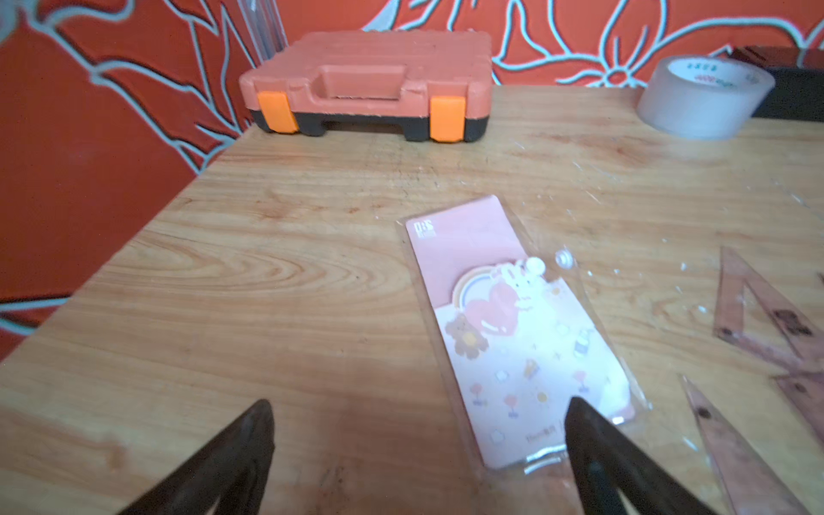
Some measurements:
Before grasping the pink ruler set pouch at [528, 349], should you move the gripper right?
Yes.
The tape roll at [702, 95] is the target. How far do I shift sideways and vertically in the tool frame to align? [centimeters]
To center the tape roll at [702, 95] on the tool axis, the gripper moves 27.6 cm to the right and 8.7 cm up.
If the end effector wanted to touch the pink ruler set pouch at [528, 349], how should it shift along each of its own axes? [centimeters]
It's 6.2 cm to the right, 3.1 cm down and 5.7 cm forward in the gripper's frame.
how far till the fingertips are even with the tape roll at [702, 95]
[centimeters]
Still 24.9 cm.
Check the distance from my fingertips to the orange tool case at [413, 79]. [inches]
10.9 in.
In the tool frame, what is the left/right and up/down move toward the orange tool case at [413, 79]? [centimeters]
To line the gripper up with the orange tool case at [413, 79] in its own frame, it should move 0.3 cm to the left and 9.9 cm up.
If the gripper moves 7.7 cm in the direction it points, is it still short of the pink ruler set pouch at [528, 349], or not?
No.
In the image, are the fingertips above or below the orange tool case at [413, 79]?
The fingertips appear below the orange tool case at [413, 79] in the image.
